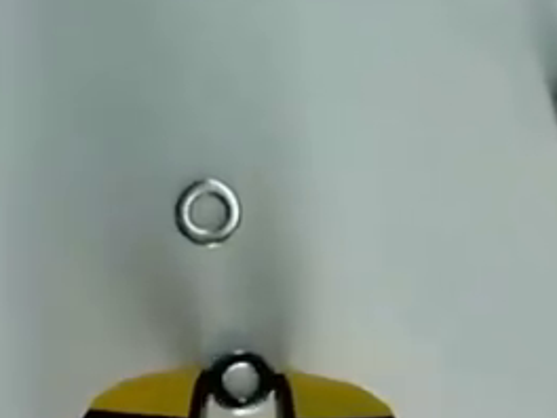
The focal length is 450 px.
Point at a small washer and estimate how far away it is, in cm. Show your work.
Location: (197, 233)
Endpoints: (185, 190), (231, 236)
Span in pixels = √((231 - 185)² + (236 - 190)²) = 65 px
Physical span ≈ 1.9 cm
Depth = focal length · physical span / span in pixels = 450 · 1.9 / 65 = 13.2 cm
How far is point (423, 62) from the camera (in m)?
0.14
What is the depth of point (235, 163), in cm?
13.0
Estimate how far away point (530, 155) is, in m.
0.13
